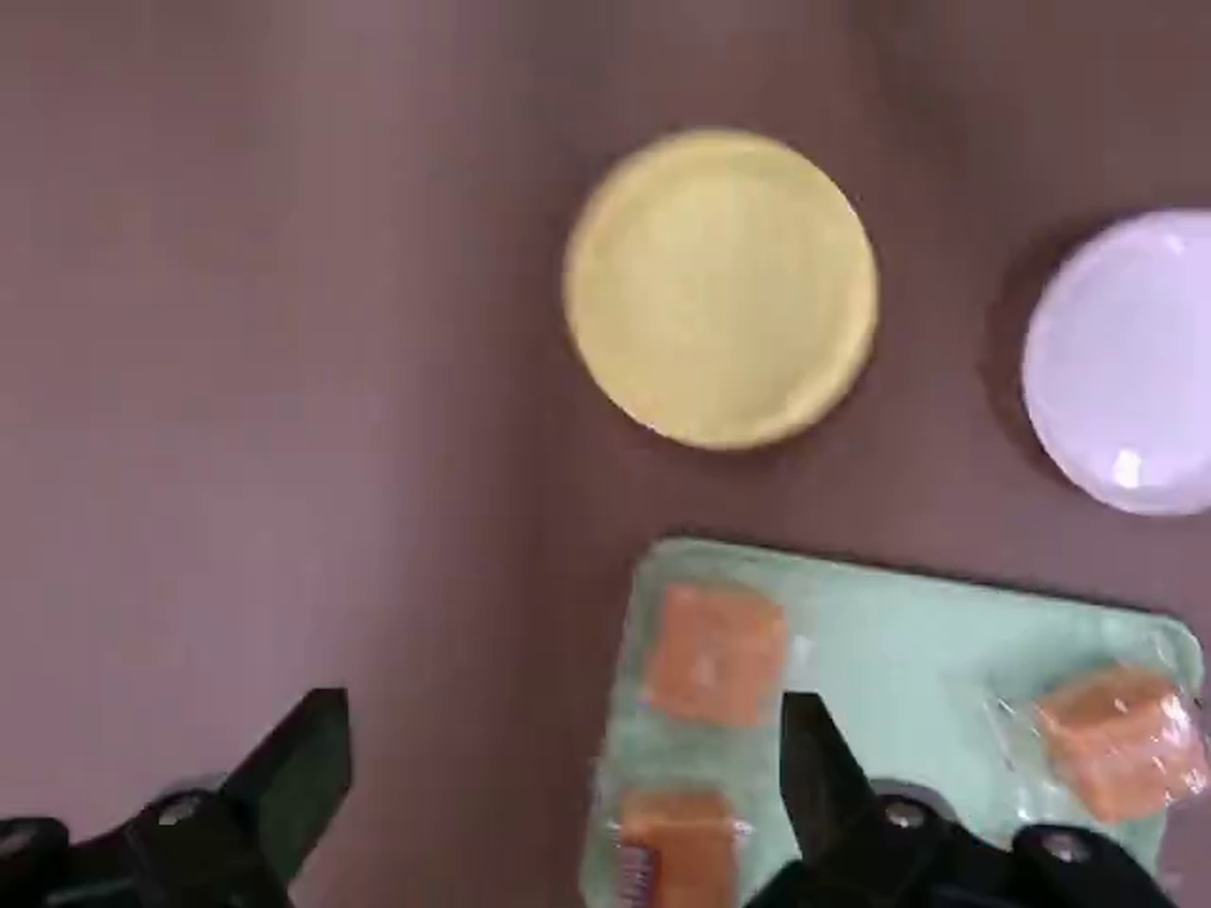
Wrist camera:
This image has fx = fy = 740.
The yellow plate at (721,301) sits 45.5 cm from the camera.
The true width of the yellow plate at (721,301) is 18.8 cm.
